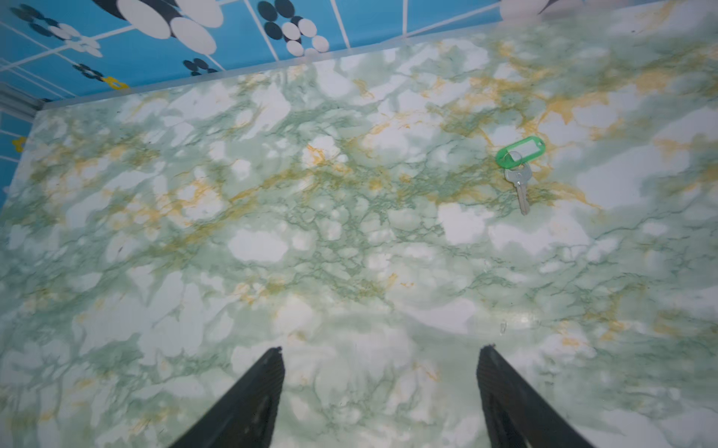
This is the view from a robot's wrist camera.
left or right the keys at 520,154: Right.
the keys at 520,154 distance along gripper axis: 19.1 centimeters.
